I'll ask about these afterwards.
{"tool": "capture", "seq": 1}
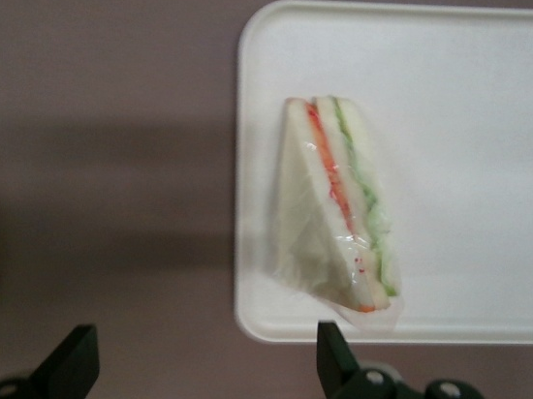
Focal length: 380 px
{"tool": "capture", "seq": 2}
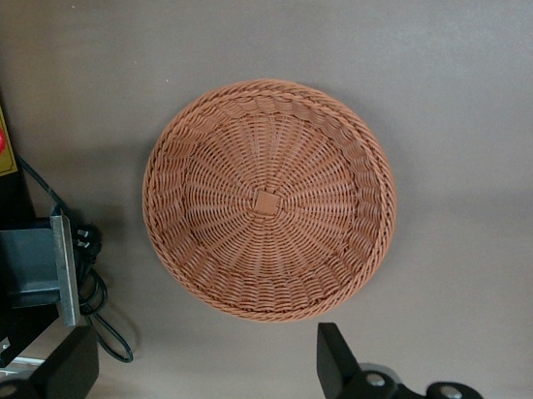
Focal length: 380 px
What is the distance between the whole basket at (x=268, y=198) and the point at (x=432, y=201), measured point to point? 20.1 centimetres
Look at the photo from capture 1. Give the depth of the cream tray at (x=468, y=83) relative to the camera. 27.5 centimetres
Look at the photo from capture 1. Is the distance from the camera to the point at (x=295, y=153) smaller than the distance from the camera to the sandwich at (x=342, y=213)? No
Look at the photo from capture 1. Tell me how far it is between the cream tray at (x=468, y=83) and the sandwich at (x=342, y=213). 14.5 centimetres
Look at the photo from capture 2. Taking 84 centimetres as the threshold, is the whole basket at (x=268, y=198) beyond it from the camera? No
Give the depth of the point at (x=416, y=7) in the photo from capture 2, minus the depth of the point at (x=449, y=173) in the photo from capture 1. 11.0 centimetres
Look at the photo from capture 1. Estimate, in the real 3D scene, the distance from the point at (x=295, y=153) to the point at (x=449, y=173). 12.7 centimetres
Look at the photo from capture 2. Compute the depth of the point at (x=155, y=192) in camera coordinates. 44.5 centimetres
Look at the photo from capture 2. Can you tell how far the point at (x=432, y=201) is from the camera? 46.6 centimetres
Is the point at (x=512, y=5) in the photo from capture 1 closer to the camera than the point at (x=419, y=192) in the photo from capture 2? Yes
